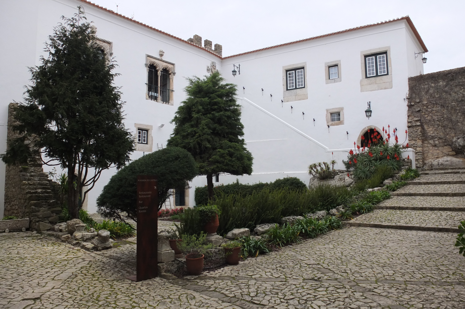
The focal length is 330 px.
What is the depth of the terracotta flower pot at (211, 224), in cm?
551.6
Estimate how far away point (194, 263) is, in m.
4.68
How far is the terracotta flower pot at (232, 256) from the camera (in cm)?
519.1
